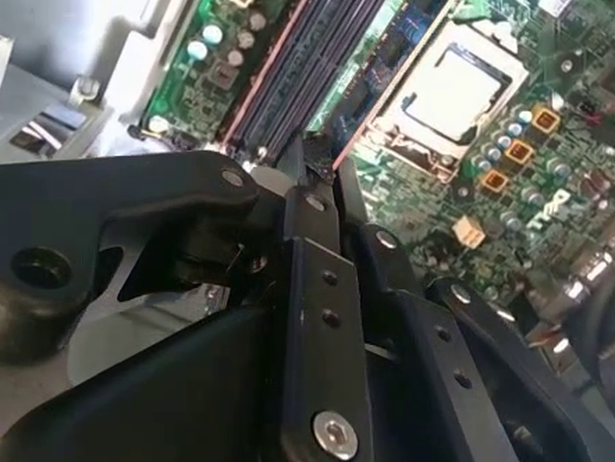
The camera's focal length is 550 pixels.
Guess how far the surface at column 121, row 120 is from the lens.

I'd say 0.263 meters.

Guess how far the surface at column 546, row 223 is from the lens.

I'd say 0.294 meters.

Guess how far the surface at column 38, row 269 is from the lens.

I'd say 0.071 meters.

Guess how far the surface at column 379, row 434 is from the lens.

I'd say 0.078 meters.

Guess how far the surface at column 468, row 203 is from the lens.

I'd say 0.285 meters.

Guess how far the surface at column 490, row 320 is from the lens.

I'd say 0.113 meters.

